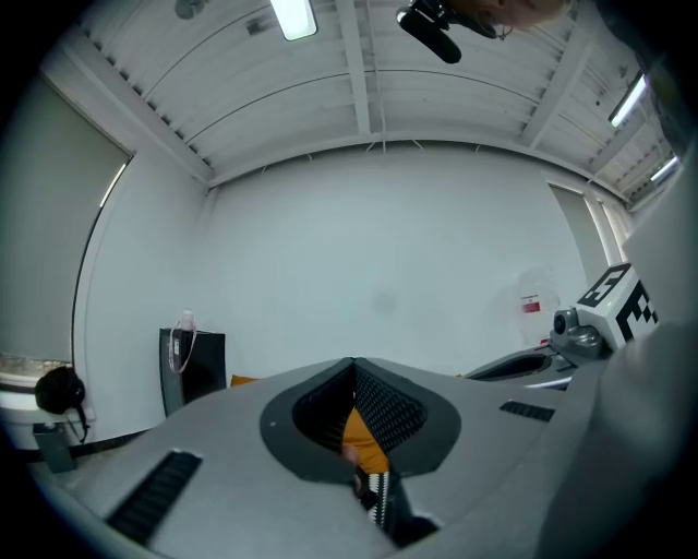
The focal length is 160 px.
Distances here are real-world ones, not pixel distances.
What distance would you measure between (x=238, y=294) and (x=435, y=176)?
6.327 feet

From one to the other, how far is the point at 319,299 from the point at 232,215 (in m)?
1.325

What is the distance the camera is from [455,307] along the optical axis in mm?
922

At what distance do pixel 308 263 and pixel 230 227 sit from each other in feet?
3.271

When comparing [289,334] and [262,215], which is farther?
[262,215]

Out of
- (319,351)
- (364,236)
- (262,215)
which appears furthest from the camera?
(262,215)

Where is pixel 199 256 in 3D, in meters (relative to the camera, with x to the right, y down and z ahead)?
(-1.577, -0.235, 1.368)

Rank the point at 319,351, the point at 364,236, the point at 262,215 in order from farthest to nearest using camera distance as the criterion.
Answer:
the point at 262,215 > the point at 364,236 > the point at 319,351

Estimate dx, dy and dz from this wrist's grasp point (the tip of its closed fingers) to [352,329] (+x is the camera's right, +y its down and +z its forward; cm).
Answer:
(1.3, 25.8, 87.5)

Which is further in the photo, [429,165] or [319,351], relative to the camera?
[429,165]

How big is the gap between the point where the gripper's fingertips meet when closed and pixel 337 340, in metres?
0.933

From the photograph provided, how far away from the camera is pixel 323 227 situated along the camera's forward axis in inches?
47.67

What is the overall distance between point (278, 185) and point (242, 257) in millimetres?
793

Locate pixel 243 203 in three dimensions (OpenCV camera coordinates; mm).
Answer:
(-1095, -777, 1453)

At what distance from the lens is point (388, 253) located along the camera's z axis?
3.542ft

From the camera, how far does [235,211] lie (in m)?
1.445

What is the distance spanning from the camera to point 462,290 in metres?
0.939

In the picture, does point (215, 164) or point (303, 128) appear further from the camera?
point (215, 164)

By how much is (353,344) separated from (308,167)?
1645mm

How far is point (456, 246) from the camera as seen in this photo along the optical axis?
40.21 inches

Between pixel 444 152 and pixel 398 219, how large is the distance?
102.8 cm

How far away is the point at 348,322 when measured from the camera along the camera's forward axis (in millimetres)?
999

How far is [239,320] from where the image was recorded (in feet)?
3.647

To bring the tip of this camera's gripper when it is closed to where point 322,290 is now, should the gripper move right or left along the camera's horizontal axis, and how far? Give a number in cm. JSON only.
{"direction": "left", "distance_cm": 18.8}

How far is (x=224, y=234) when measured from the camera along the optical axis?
1380 mm

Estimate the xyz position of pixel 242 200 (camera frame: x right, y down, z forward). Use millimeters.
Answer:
(-1131, -828, 1473)

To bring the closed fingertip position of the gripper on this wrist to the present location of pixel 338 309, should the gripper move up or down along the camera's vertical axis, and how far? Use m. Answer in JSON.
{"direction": "down", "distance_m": 0.144}
